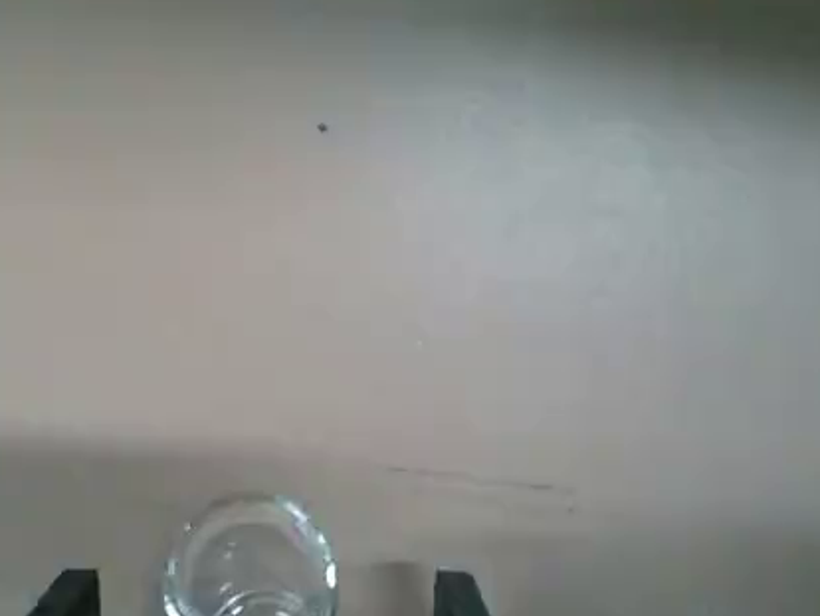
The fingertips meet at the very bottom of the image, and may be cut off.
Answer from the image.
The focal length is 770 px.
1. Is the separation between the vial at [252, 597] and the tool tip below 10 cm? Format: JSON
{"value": true}
